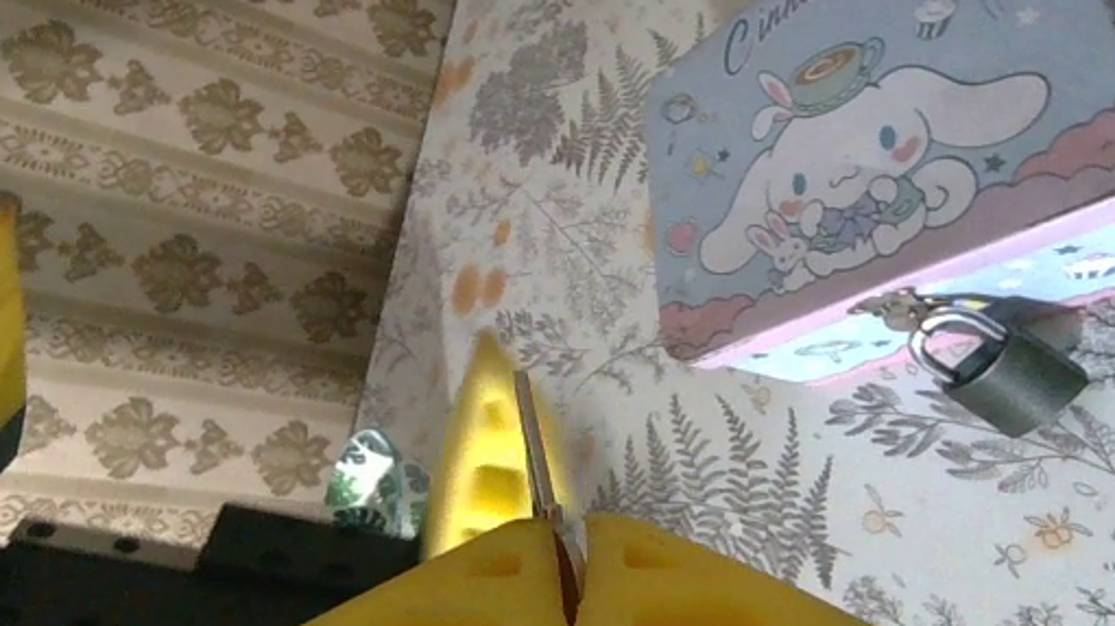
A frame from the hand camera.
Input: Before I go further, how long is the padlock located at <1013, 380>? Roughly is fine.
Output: The overall length of the padlock located at <1013, 380> works out to 2 in.
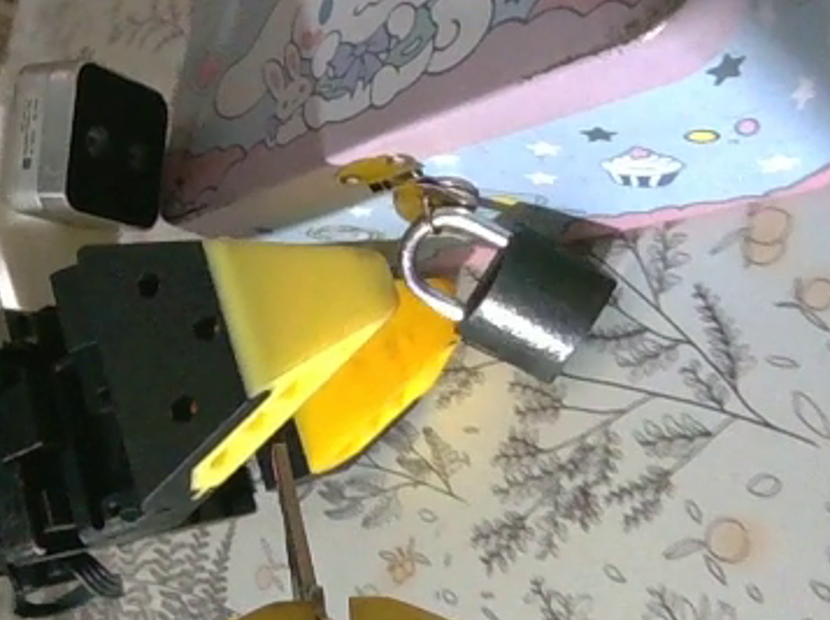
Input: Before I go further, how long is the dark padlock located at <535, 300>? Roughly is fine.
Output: The overall length of the dark padlock located at <535, 300> works out to 2 in.
